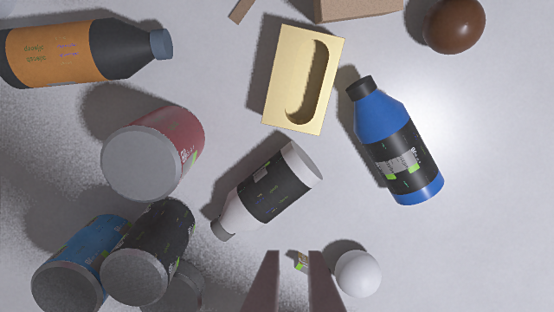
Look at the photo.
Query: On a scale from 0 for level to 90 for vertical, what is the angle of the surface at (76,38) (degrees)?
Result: 25
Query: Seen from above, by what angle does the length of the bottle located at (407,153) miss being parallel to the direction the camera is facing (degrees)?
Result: 36
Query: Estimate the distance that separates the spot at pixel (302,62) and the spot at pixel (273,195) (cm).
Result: 15
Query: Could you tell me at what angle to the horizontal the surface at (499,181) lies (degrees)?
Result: 0
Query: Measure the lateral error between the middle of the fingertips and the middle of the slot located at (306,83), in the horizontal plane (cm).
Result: 3
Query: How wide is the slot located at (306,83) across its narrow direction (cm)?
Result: 3
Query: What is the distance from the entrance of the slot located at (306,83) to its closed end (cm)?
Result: 3
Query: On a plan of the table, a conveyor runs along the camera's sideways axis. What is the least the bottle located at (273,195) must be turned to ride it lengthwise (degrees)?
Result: 41
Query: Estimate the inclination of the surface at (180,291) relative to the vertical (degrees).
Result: 90
